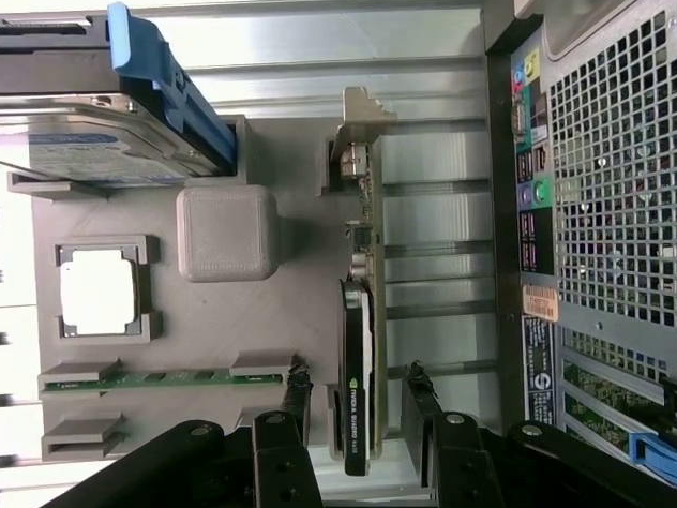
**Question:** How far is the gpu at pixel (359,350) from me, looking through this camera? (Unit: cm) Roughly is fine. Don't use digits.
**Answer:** Nineteen centimetres

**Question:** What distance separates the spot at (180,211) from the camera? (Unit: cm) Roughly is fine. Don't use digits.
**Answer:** Thirteen centimetres

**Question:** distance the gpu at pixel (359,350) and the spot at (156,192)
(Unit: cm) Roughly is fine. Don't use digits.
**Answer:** Sixteen centimetres

